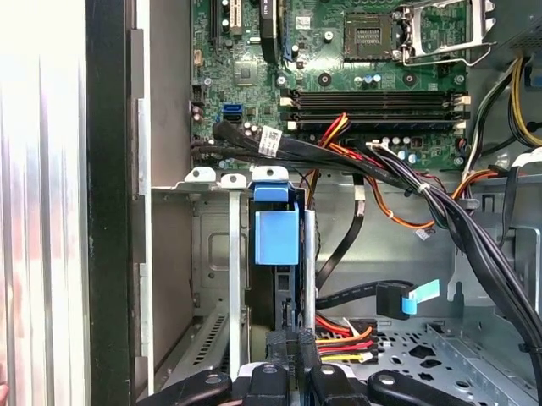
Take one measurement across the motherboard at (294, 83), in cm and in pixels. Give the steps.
True span ≈ 24.2 cm
Edges: (192, 82), (465, 85)
Span in the image = √((465 − 192)² + (85 − 82)²) = 273 px
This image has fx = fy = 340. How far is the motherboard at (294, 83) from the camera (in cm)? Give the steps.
Distance from the camera = focal length × true span / span in the image = 340 × 24.2 / 273 = 30.1 cm
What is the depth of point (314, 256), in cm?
17.5
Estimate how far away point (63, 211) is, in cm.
32.9
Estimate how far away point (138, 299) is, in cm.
15.6
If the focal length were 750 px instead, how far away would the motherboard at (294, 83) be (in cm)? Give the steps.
Distance from the camera = focal length × true span / span in the image = 750 × 24.2 / 273 = 66.5 cm
